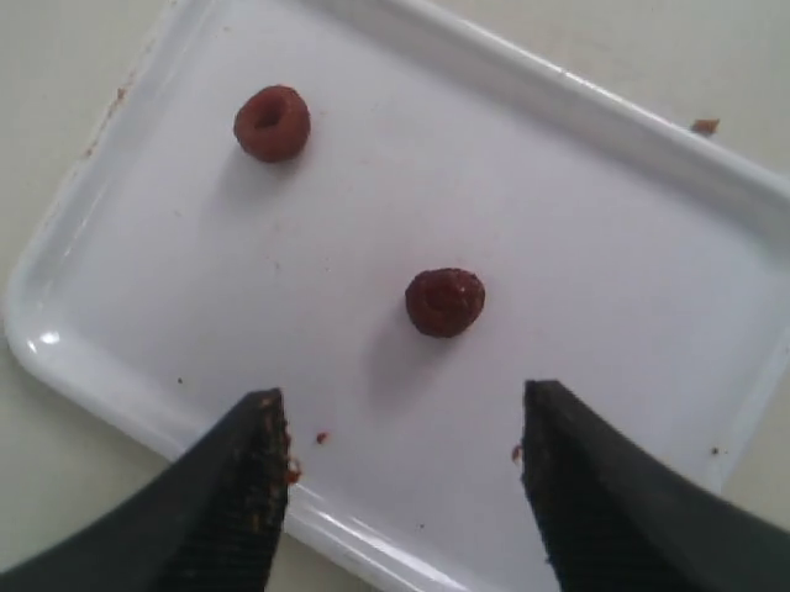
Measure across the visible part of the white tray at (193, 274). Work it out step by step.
Actual span ~ 26.7 cm
Edges: (107, 117), (730, 468)
Span in the image = sqrt((730 - 107)**2 + (468 - 117)**2) = 715 px
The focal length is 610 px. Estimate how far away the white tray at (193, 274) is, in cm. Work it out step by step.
Distance = focal length * actual span / span in the image = 610 * 26.7 / 715 = 22.8 cm
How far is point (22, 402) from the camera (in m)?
0.243
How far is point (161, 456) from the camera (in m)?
0.237
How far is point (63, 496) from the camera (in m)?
0.239
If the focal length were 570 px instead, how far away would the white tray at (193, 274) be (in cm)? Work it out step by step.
Distance = focal length * actual span / span in the image = 570 * 26.7 / 715 = 21.3 cm
